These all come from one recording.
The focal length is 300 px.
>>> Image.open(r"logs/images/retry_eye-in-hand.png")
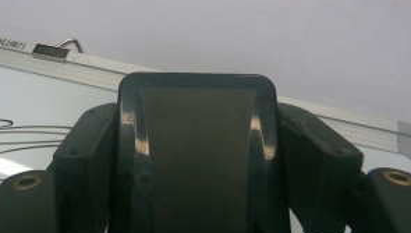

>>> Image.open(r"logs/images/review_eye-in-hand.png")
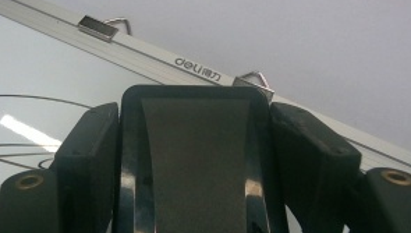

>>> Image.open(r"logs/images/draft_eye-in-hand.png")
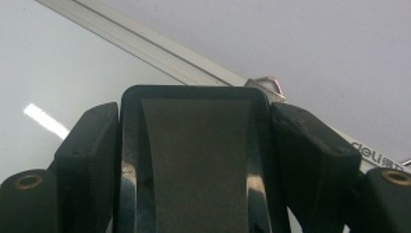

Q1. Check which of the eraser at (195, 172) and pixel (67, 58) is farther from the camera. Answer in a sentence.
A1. Comparing pixel (67, 58) and the eraser at (195, 172), the more distant object is pixel (67, 58).

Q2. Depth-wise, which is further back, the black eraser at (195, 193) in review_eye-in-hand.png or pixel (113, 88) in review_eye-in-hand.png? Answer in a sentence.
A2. Of the black eraser at (195, 193) in review_eye-in-hand.png and pixel (113, 88) in review_eye-in-hand.png, the one farther from the camera is pixel (113, 88) in review_eye-in-hand.png.

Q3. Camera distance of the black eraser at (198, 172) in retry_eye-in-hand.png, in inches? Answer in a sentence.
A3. The photo places the black eraser at (198, 172) in retry_eye-in-hand.png at a depth of 3.3 inches.

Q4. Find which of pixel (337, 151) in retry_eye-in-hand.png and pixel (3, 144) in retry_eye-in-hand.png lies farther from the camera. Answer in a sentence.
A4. Between pixel (337, 151) in retry_eye-in-hand.png and pixel (3, 144) in retry_eye-in-hand.png, the one lying at greater depth is pixel (3, 144) in retry_eye-in-hand.png.

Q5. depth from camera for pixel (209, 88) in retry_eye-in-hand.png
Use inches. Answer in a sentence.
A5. The camera is separated from pixel (209, 88) in retry_eye-in-hand.png by 3.8 inches.

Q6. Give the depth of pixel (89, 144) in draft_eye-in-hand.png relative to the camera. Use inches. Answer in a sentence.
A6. As far as I can tell, pixel (89, 144) in draft_eye-in-hand.png is 2.8 inches from the camera.

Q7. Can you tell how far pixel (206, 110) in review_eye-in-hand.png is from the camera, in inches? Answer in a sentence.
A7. Seen from the camera, pixel (206, 110) in review_eye-in-hand.png lies at a depth of 3.7 inches.

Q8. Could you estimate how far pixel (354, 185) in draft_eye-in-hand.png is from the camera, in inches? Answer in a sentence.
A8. From where the picture was taken, pixel (354, 185) in draft_eye-in-hand.png is about 3.0 inches away.

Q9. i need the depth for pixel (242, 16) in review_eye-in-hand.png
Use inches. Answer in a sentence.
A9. Pixel (242, 16) in review_eye-in-hand.png lies at roughly 7.1 inches from the camera.

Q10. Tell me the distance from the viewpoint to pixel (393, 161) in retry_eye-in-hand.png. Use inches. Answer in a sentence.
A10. In camera coordinates, pixel (393, 161) in retry_eye-in-hand.png has a depth of 5.9 inches.

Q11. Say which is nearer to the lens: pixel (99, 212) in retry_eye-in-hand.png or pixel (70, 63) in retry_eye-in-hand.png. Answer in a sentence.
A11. Between pixel (99, 212) in retry_eye-in-hand.png and pixel (70, 63) in retry_eye-in-hand.png, the one more in the foreground is pixel (99, 212) in retry_eye-in-hand.png.

